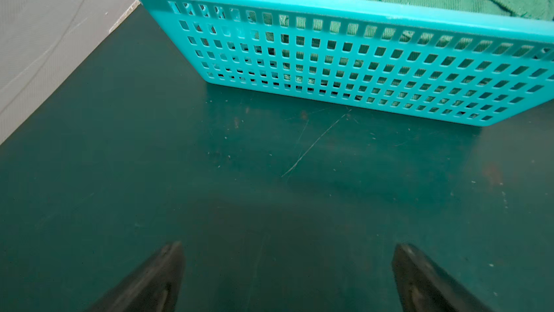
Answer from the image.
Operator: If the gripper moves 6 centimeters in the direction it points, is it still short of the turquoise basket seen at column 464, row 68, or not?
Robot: Yes
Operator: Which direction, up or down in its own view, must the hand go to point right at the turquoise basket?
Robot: Up
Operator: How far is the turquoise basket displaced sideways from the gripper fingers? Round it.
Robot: 11 centimeters to the right
